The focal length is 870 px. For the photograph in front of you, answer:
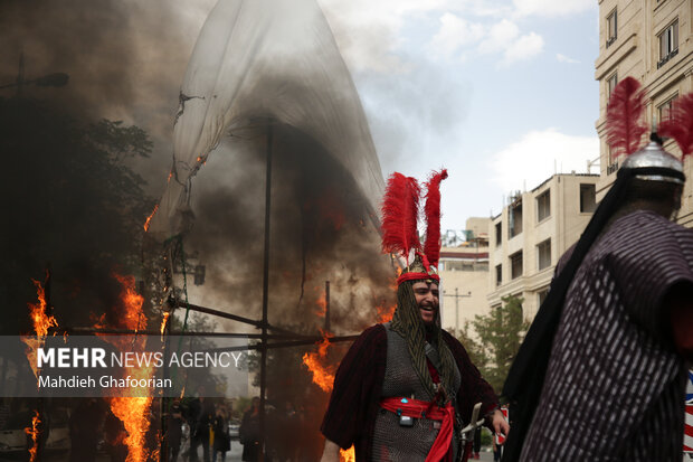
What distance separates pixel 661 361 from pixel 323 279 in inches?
345

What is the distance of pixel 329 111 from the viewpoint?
1024 centimetres

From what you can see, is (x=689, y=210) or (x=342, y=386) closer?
(x=342, y=386)

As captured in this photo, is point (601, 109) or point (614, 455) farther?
point (601, 109)

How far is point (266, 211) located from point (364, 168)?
1.28 metres

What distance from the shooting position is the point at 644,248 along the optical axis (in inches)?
81.0

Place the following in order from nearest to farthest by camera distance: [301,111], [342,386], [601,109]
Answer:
[342,386] → [301,111] → [601,109]

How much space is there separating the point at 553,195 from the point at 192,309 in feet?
114

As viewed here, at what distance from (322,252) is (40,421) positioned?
12.7ft

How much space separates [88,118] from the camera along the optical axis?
36.9ft

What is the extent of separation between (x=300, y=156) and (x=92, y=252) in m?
2.96

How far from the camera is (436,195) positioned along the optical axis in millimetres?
5184

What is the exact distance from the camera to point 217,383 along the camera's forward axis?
1113cm

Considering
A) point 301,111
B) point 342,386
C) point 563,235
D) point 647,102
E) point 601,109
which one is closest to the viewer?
point 647,102

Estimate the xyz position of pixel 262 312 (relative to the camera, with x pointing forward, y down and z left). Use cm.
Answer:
(1043, 98, 101)

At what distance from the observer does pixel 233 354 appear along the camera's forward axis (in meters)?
10.4

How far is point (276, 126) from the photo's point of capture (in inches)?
416

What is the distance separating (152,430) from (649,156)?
9323 mm

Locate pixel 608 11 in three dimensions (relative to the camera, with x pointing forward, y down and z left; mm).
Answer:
(31203, -7858, -9401)

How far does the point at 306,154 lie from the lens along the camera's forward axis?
35.3 feet

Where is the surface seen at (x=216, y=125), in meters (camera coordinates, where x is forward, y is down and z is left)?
(9.66, -1.17, 1.45)

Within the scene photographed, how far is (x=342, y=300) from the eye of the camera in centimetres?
1057
